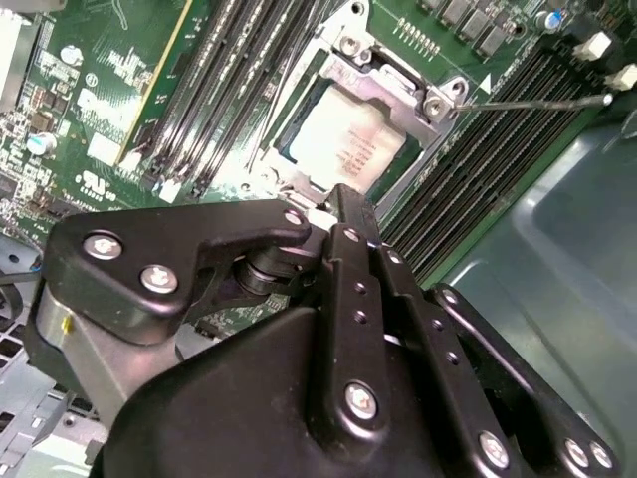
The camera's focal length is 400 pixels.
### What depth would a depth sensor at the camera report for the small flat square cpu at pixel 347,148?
approx. 18 centimetres

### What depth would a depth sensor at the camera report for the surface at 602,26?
approx. 17 centimetres

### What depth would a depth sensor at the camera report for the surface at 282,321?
approx. 9 centimetres

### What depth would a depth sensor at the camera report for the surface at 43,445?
approx. 16 centimetres

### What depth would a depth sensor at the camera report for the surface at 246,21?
approx. 16 centimetres

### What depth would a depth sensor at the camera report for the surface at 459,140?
approx. 19 centimetres

